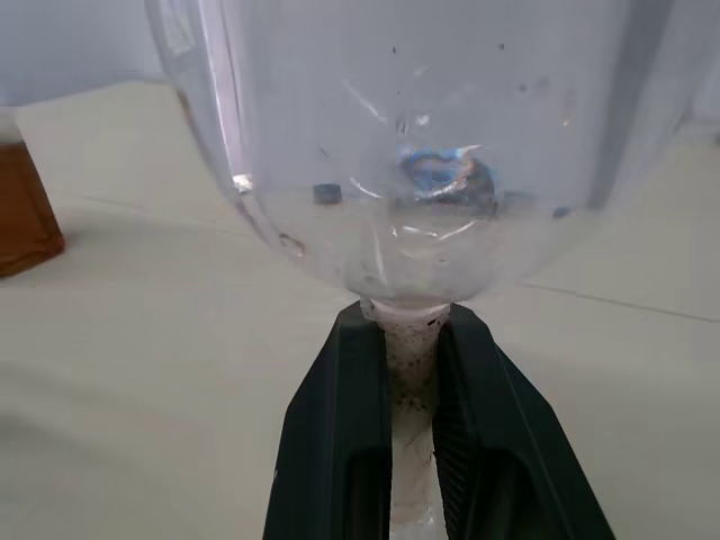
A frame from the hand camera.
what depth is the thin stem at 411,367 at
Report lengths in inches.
Roughly 3.0 in.

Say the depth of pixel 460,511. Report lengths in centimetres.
6.6 cm from the camera.

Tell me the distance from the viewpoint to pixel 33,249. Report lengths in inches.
10.3 in.

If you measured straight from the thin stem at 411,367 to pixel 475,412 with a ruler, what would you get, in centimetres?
Somewhere around 1.7 cm.

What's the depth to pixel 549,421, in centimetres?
Maybe 6.4 cm.

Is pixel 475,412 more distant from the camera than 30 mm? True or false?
True.

